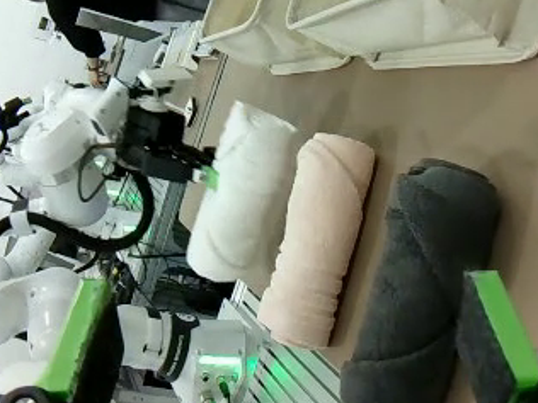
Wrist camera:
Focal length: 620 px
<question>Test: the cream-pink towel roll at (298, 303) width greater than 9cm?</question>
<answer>no</answer>
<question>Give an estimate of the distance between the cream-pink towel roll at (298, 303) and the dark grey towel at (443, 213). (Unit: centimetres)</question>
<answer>22.7cm</answer>
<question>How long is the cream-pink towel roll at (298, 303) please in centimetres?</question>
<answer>21.4cm</answer>
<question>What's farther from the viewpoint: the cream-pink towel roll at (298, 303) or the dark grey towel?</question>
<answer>the cream-pink towel roll</answer>
